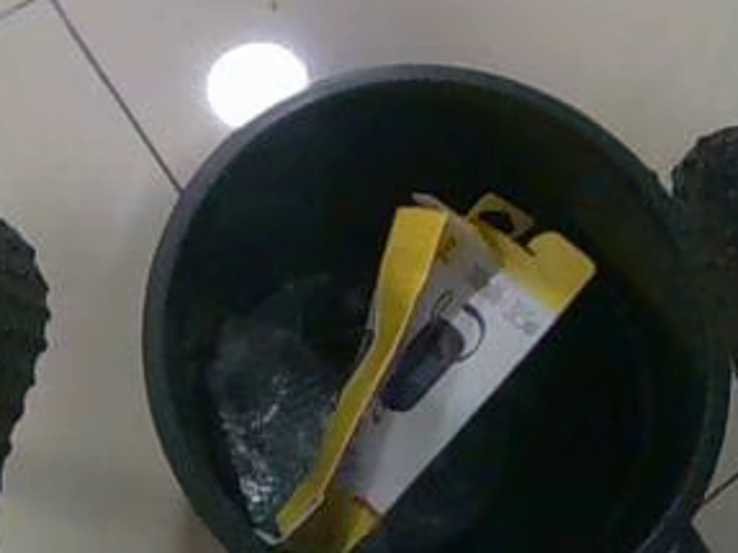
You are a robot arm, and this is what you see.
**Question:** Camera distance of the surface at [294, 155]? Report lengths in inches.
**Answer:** About 20.4 in.

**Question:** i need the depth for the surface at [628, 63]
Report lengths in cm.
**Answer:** 81.7 cm, roughly.

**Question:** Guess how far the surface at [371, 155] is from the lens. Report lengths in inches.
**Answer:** 21.9 in.

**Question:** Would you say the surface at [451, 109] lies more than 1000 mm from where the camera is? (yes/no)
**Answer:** No.

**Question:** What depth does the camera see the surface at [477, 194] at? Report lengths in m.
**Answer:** Estimated at 0.579 m.

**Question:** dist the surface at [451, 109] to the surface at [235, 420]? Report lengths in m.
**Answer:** About 0.228 m, straight-line.

